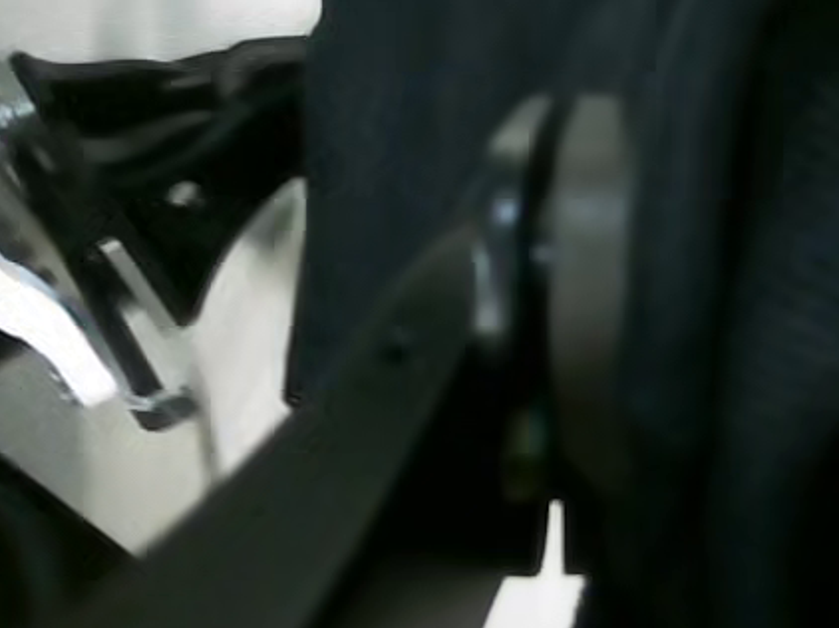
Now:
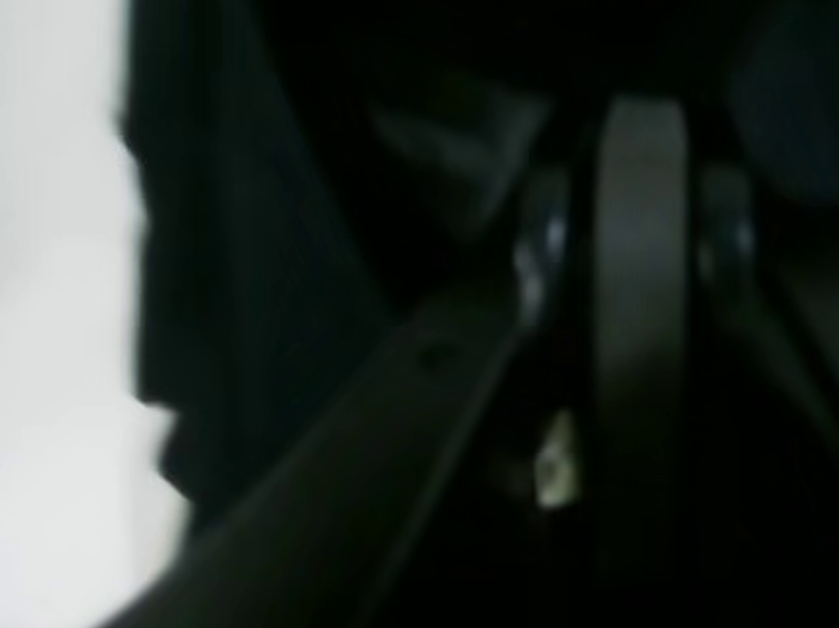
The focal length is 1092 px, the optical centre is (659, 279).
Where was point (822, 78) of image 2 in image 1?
[528, 10]
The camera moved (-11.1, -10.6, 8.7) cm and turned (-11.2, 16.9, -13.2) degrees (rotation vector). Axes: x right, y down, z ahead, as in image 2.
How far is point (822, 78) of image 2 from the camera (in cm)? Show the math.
In image 1: (528, 10)
Lens distortion: small
With the camera's turn undone = (528, 10) rotated by (11.2, -16.9, 13.2) degrees = (262, -331)
Parallax in x = 262 - 822 = -560 px
Pixels from centre = 262 - 659 = -397 px
Depth = (focal length * move right - pixels from centre * move ahead) / parallax = (1092 * (-11.1) - (-397) * 8.7) / (-560) = (-12121.2 - (-3453.9)) / (-560) = -8667.3 / (-560) = 15.5 cm
